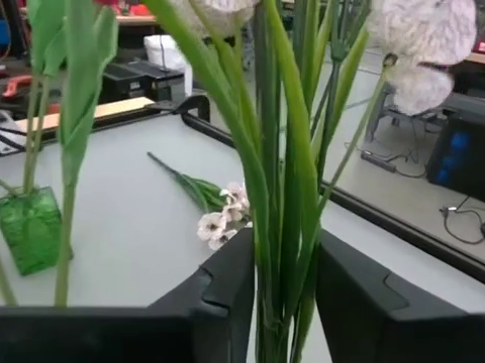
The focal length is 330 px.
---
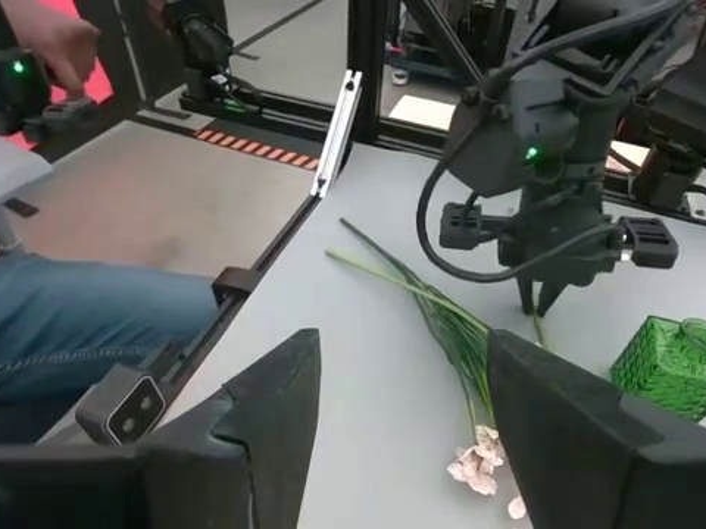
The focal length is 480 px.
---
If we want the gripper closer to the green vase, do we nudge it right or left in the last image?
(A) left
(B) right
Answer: (B) right
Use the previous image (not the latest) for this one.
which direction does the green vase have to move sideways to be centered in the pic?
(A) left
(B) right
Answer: (B) right
